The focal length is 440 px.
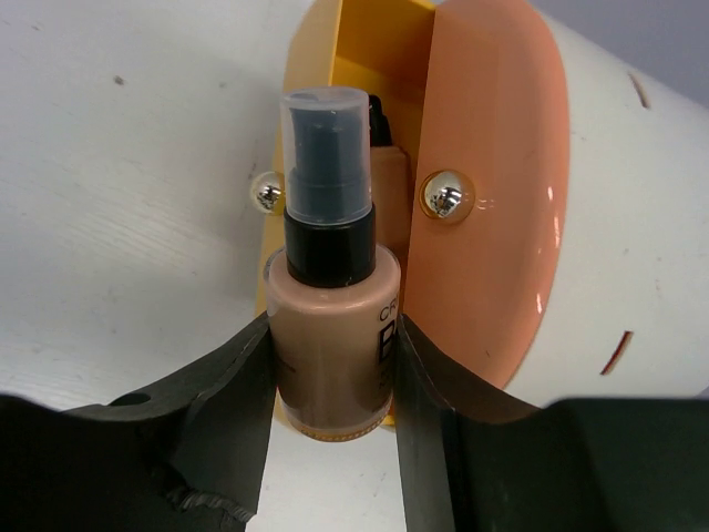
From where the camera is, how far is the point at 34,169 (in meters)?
0.290

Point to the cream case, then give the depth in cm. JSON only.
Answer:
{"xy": [622, 221], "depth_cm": 16.3}

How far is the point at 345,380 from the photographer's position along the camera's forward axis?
11.8 centimetres

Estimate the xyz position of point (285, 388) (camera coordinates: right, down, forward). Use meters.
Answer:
(-0.021, 0.034, 0.128)

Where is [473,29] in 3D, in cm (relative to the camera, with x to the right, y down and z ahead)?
(5.3, -10.8, 19.1)

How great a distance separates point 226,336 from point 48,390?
124 millimetres

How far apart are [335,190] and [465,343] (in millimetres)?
107

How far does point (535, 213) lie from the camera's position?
159 millimetres

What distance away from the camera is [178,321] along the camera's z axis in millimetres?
331

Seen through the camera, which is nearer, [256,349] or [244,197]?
[256,349]

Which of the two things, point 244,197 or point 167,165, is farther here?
point 244,197

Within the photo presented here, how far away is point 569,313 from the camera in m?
0.161

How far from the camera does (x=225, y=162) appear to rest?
0.344m

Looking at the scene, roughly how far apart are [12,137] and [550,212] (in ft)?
1.084

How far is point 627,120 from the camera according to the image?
0.561 ft

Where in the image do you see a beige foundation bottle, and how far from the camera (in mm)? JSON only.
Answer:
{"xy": [330, 333], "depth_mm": 109}

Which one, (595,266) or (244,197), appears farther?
(244,197)

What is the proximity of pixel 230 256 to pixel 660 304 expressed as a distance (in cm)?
28.3

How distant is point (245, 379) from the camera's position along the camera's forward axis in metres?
0.096
